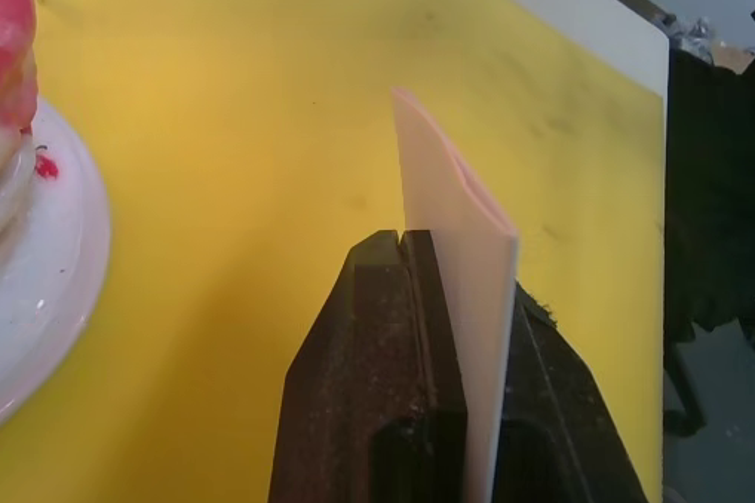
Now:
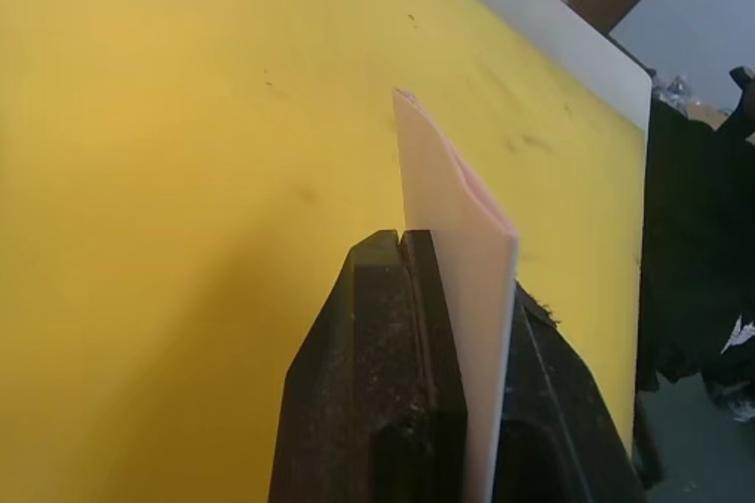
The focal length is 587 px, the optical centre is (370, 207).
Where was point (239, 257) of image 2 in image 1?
[312, 266]
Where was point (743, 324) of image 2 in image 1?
out of view
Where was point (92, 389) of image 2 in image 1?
[217, 387]
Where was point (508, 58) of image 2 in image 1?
[525, 44]
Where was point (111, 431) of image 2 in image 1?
[237, 418]
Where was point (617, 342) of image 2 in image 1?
[643, 307]
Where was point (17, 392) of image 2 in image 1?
[163, 394]
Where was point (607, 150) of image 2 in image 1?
[625, 124]
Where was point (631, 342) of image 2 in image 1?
[656, 306]
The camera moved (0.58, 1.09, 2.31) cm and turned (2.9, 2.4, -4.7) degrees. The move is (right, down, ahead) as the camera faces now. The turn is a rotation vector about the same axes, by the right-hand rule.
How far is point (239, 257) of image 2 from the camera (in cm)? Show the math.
Match in image 1: (312, 266)
Lens distortion: small
Corrected for the turn = (312, 266) rotated by (-2.9, -2.4, 4.7) degrees = (281, 291)
Parallax in x = 281 - 239 = 42 px
Pixels from centre = 281 - 370 = -89 px
Depth = (focal length · move right - pixels from centre · move ahead) / parallax = (587 · 0.58 - (-89) · 2.31) / 42 = (340.46 - (-205.59)) / 42 = 546.05 / 42 = 13.0 cm
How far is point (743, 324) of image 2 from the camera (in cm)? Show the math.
Match in image 1: out of view, so can't triangulate
Depth ≈ 80.4 cm
